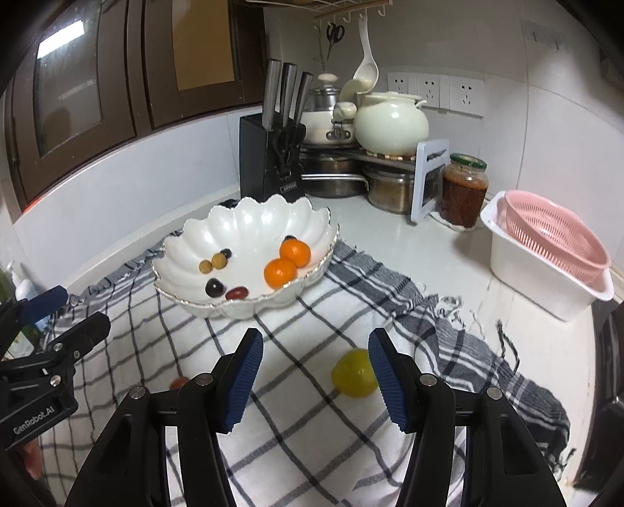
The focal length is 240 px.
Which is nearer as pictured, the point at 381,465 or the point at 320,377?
the point at 381,465

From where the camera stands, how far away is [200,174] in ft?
1.628

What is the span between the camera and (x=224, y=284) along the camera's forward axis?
1.134ft

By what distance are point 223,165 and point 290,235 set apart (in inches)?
12.10

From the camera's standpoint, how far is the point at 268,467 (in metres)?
0.156

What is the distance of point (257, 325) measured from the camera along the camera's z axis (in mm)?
290

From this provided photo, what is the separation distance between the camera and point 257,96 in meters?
0.546

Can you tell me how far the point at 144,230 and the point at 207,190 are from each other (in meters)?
0.185

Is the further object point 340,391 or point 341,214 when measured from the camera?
point 341,214

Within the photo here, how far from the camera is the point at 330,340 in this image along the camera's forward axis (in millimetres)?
266

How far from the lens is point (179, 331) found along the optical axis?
284mm

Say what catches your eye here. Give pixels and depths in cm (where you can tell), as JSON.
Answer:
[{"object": "checked cloth", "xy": [312, 448], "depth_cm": 17.1}, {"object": "small red fruit", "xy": [178, 383]}, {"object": "green fruit", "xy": [354, 373], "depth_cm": 19.1}, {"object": "white scalloped bowl", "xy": [241, 222], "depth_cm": 43.4}]

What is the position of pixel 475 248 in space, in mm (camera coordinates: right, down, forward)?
(305, -39, 384)

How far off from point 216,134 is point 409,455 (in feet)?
2.166

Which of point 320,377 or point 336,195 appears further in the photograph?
point 336,195

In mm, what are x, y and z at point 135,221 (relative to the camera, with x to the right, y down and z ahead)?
(-408, -107, 426)

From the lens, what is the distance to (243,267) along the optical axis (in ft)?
1.233

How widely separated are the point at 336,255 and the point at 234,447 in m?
0.310
